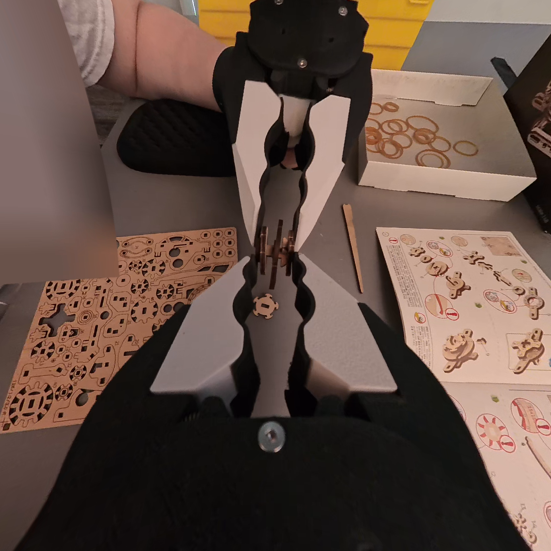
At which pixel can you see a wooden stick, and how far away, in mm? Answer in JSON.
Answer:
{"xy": [353, 247], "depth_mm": 234}

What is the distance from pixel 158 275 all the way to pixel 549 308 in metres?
0.340

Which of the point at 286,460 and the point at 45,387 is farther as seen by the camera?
the point at 45,387

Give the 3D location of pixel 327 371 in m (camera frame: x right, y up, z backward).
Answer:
(0.015, -0.028, -0.068)

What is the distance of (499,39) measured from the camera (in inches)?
16.62

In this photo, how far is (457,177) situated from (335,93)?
7.11 inches

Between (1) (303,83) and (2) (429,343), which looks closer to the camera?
(1) (303,83)

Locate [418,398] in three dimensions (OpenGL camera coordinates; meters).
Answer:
(0.038, -0.033, -0.061)

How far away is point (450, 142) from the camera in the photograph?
0.994 feet

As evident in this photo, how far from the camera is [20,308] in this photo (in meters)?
0.210

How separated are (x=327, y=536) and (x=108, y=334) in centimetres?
22.1

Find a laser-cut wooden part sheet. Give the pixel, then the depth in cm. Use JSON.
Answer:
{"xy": [89, 327], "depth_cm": 20.0}

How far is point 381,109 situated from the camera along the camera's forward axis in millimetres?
332

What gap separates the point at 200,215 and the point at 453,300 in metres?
0.256

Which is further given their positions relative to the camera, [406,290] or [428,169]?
[428,169]

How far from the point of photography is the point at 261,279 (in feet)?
0.732

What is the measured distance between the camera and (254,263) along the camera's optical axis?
0.425ft

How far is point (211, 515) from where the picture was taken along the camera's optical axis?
4.0 cm

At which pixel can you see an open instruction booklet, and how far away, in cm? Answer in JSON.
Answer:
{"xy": [477, 298], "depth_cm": 19.8}

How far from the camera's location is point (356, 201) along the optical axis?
0.863 feet
